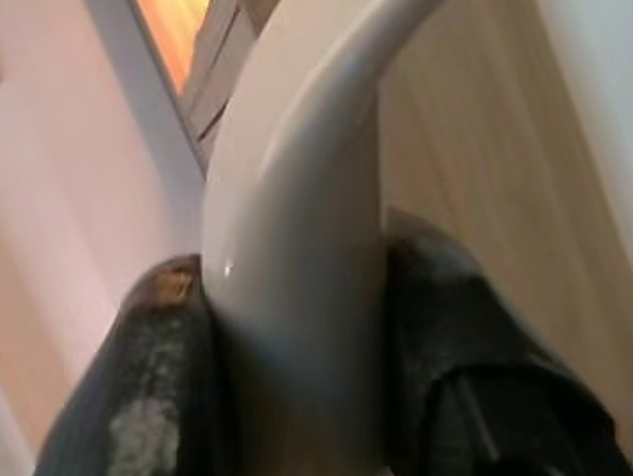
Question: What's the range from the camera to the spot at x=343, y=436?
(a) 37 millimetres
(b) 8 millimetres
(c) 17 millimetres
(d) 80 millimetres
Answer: d

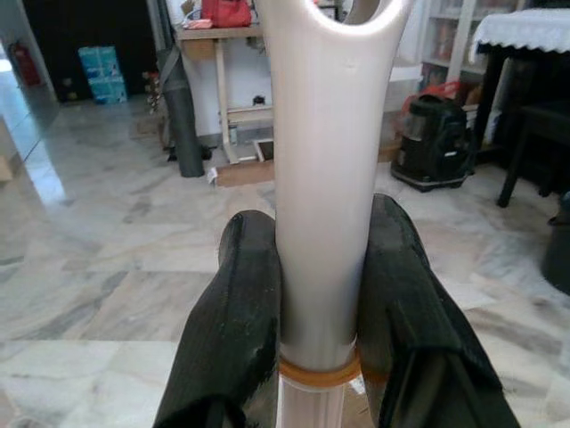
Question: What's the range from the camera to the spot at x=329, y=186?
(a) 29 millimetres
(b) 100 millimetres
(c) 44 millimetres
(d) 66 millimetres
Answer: d

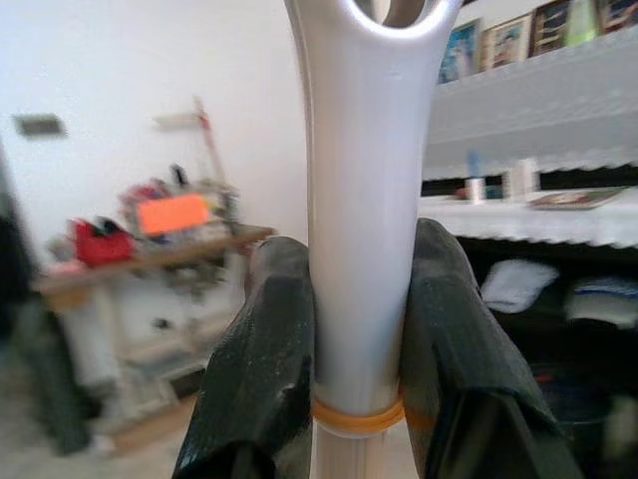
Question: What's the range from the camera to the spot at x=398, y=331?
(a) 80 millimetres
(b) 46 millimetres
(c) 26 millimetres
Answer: a

